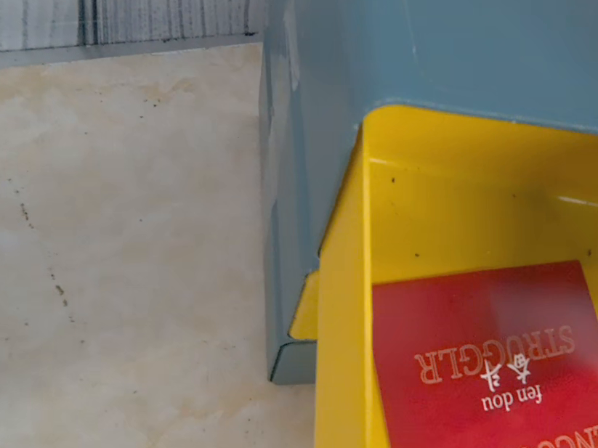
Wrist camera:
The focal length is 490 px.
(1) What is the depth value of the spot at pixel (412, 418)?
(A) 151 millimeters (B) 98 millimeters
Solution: (A) 151 millimeters
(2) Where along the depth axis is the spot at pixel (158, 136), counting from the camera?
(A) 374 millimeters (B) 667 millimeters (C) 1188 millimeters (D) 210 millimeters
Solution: (A) 374 millimeters
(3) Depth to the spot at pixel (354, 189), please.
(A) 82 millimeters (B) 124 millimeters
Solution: (B) 124 millimeters
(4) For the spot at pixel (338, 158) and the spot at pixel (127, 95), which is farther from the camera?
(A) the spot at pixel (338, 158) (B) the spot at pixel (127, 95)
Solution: (B) the spot at pixel (127, 95)
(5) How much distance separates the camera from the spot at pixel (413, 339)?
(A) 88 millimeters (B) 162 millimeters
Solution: (B) 162 millimeters
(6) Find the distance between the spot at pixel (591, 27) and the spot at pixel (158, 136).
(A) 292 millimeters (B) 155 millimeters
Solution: (A) 292 millimeters
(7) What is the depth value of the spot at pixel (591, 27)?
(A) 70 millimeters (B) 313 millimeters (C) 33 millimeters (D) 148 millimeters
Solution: (D) 148 millimeters
